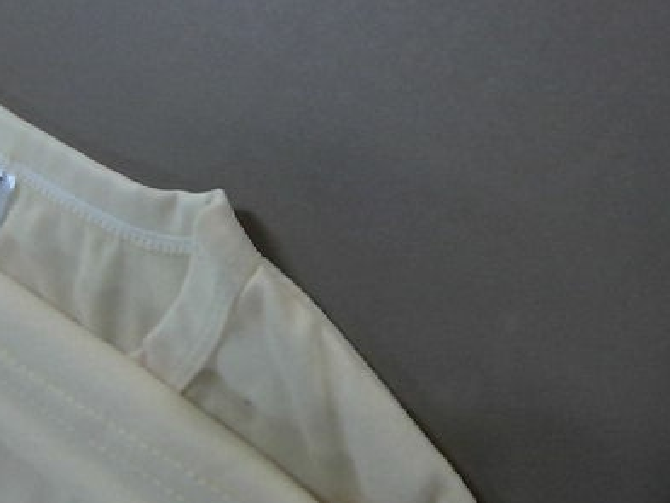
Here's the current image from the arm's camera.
Along the optical axis, the spot at pixel (251, 341) is offset behind the spot at pixel (570, 232) by 2.5 cm.
The camera sees the spot at pixel (38, 205) at a depth of 22.7 cm.
Going straight from the spot at pixel (259, 406) to the spot at pixel (67, 367) covers 5.2 cm.
Measured point to point, the spot at pixel (570, 232) and the spot at pixel (384, 128) are 5.0 cm apart.
In camera coordinates, the spot at pixel (259, 406) has a depth of 18.8 cm.
